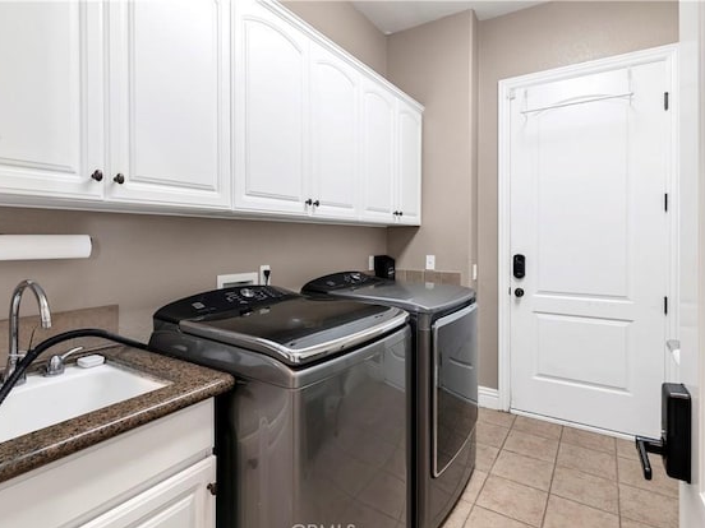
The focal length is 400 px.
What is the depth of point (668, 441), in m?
0.618
